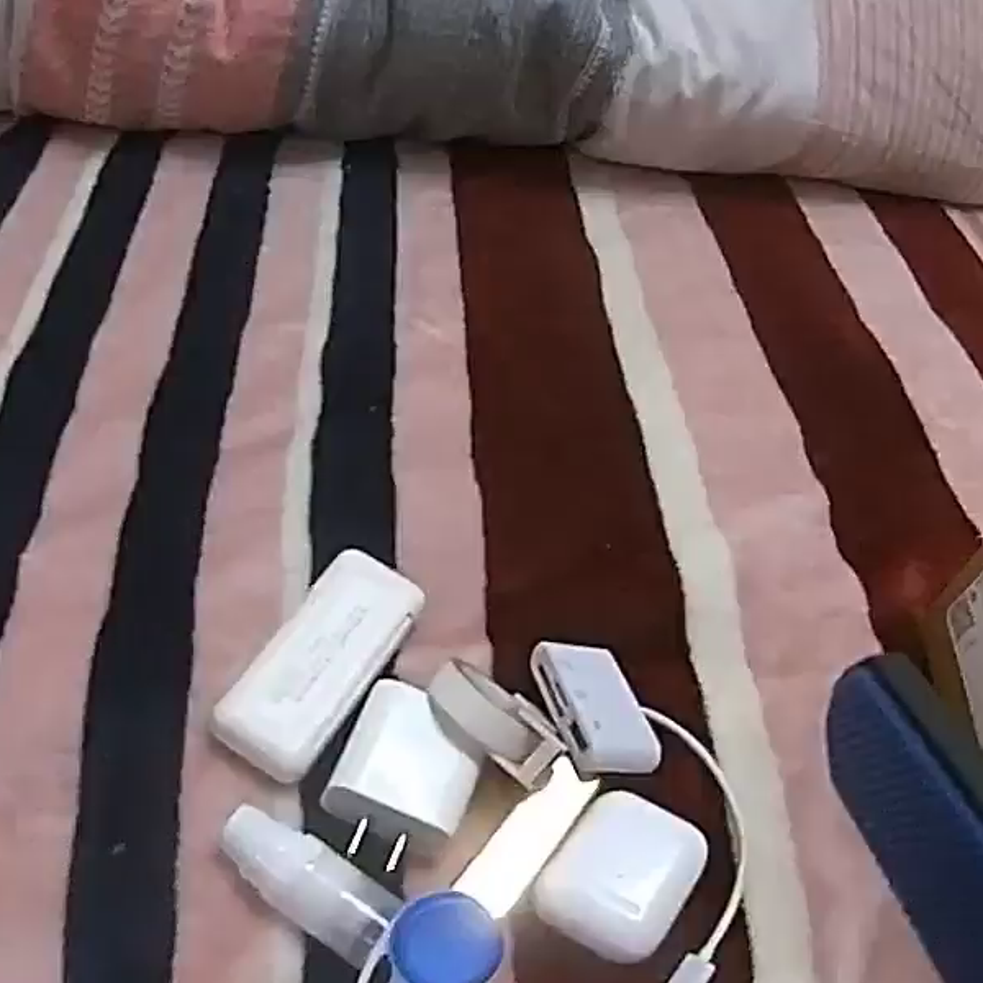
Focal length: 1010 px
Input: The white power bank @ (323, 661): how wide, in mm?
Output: It's about 36 mm across.
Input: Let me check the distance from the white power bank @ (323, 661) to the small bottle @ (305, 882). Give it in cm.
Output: Straight line: 7.7 cm.
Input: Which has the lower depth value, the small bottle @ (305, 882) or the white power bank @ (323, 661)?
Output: The small bottle is closest.
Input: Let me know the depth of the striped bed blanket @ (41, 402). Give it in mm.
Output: About 410 mm from the camera.
